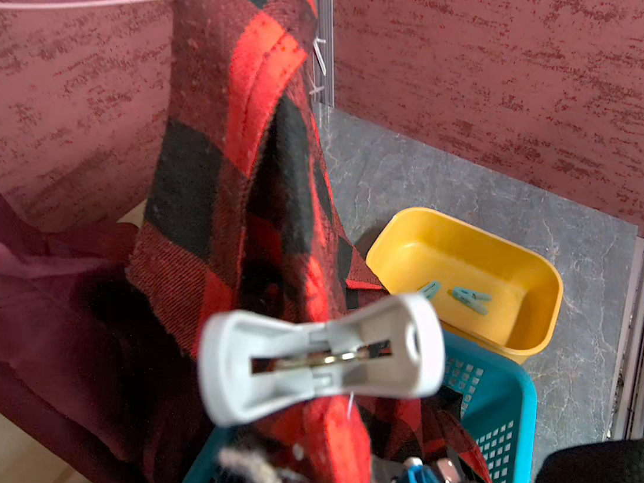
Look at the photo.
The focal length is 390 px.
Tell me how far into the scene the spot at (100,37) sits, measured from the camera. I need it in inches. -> 20.5 inches
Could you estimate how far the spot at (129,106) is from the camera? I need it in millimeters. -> 584 millimeters
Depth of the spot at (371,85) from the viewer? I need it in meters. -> 0.867 meters
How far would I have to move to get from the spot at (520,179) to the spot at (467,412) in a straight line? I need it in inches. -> 20.2 inches
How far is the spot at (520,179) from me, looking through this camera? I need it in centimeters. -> 77.1 centimeters
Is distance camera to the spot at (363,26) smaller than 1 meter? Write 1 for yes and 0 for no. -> 1
